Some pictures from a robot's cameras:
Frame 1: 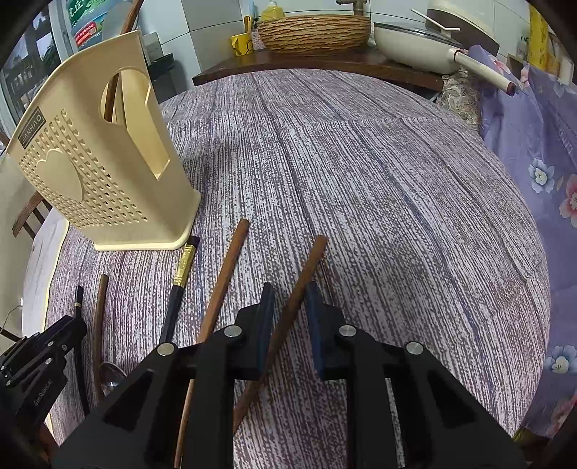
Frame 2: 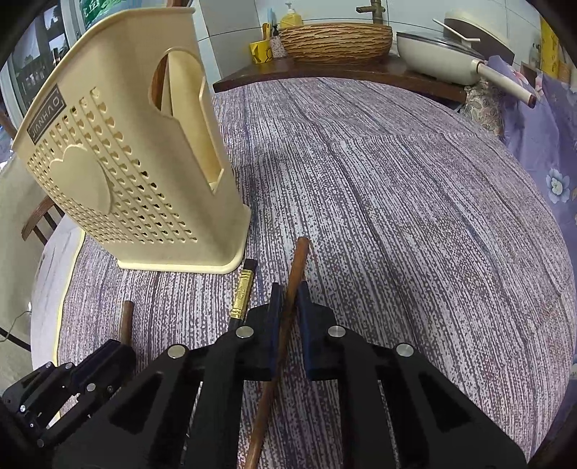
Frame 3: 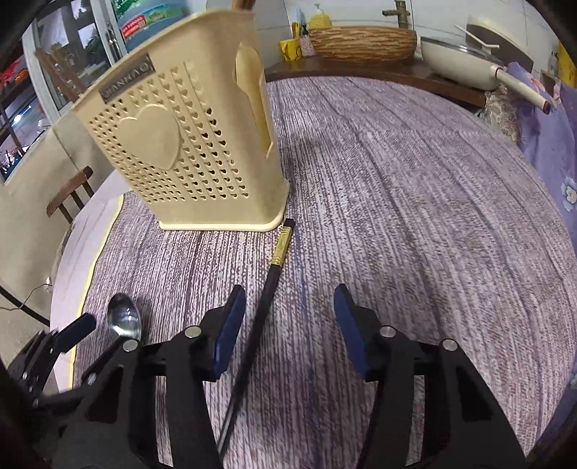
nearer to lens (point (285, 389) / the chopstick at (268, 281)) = Point (285, 389)
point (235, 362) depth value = 114mm
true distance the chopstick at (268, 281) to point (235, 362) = 57mm
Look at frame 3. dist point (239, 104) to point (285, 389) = 153mm
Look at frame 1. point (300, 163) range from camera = 194mm
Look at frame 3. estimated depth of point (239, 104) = 98mm
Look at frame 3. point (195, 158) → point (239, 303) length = 91mm
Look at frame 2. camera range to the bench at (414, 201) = 157mm
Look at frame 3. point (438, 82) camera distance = 387mm
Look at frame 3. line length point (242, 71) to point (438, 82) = 605mm
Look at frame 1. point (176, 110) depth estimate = 342mm
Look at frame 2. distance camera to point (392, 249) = 135mm
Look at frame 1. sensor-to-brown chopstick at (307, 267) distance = 135mm
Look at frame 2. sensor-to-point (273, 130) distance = 256mm
